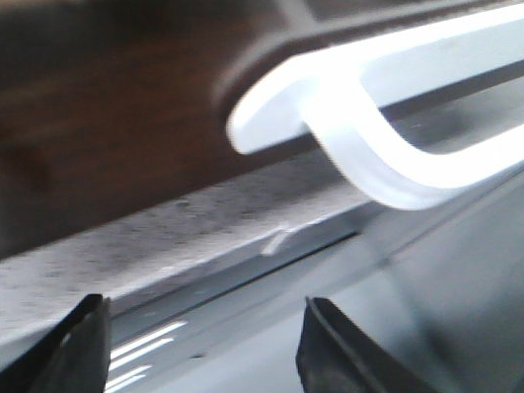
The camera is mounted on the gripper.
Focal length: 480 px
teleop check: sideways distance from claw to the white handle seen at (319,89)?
That's 2.1 cm right.
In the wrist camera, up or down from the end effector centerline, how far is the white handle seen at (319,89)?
Looks like 5.8 cm up.
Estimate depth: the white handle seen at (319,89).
Estimated at 9.2 cm.
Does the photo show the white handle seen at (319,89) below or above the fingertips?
In the photo, the white handle seen at (319,89) is above the fingertips.
